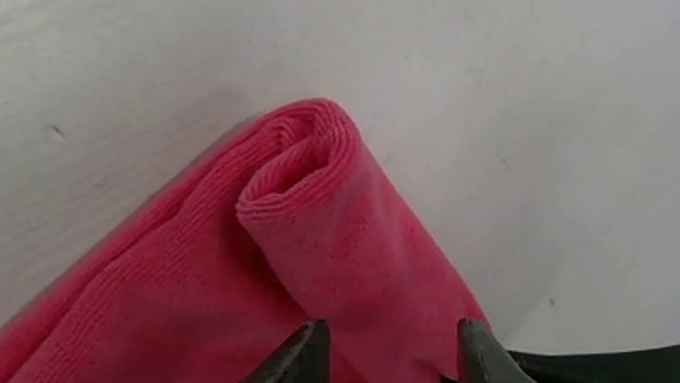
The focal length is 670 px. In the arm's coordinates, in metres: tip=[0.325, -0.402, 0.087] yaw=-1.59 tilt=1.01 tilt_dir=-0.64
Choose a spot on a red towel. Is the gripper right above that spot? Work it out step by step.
Red towel: at (285, 229)
Spot straight below the gripper: (251, 286)
Gap right in the image ≈ -0.001 m
Gap up in the image ≈ 0.018 m
Image right, in the arm's axes = (cos(yaw), sin(yaw)) = (cos(-1.59), sin(-1.59)) = (-0.019, -1.000)
Image up, in the arm's axes = (-sin(yaw), cos(yaw)) = (1.000, -0.019)
Move = gap right × image right + gap up × image up = -0.001 × (-0.019, -1.000) + 0.018 × (1.000, -0.019) = (0.018, 0.001) m
Target = tip + move = (0.325, -0.402) + (0.018, 0.001) = (0.343, -0.401) m
Length of the move = √(0.018² + 0.001²) = 0.018 m
Lined up (within 0.02 m)? 0.018 < 0.02, so yes
